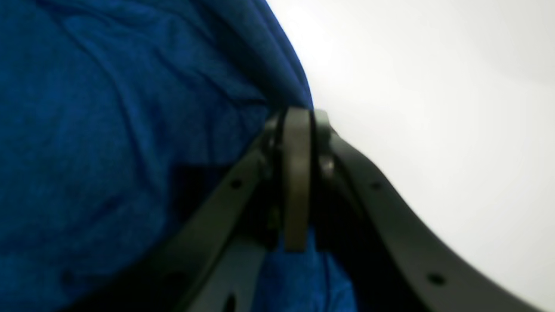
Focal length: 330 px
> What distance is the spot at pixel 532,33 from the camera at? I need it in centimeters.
I'd say 19.7 centimeters.
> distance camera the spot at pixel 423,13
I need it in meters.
That's 0.184 meters.
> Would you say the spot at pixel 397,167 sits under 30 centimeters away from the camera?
Yes
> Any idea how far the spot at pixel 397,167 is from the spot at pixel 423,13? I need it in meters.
Just about 0.091 meters.
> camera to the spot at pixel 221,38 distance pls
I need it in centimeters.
That's 14.9 centimeters.
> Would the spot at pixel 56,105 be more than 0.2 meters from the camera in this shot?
No
